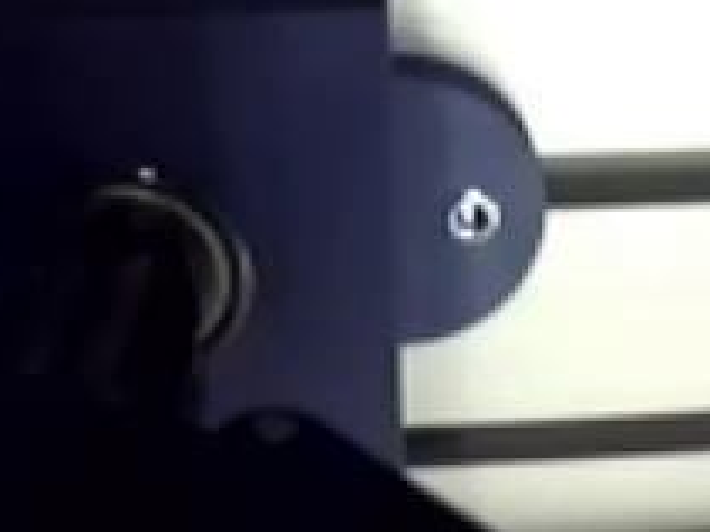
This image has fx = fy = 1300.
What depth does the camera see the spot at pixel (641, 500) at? 230 mm
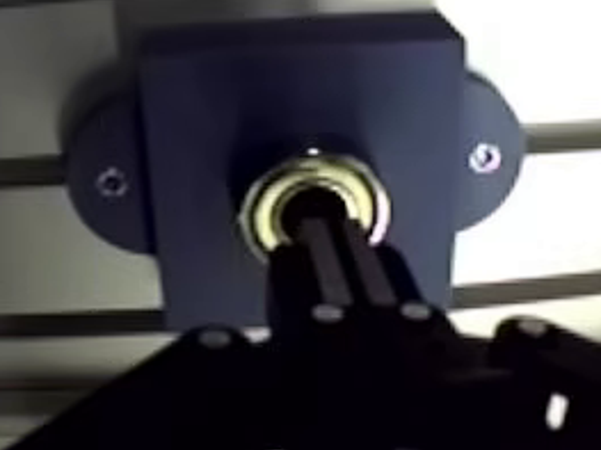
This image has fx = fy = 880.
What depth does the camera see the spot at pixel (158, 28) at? 204 mm
